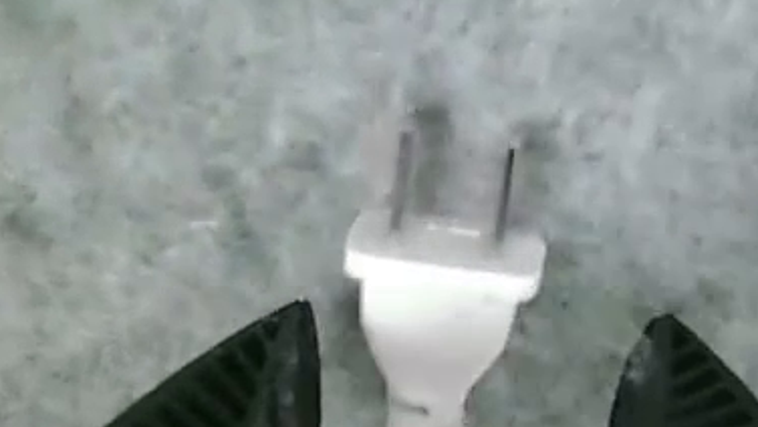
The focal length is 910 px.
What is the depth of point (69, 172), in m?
0.13
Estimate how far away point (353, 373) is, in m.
0.14
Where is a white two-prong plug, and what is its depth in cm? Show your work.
Position in the image: (444, 280)
Edges: (345, 265), (505, 341)
Apparent span = √((505 - 345)² + (341 - 265)²) = 177 px
True span ≈ 2.6 cm
Depth = focal length × true span / apparent span = 910 × 2.6 / 177 = 13.4 cm
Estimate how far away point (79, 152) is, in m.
0.13
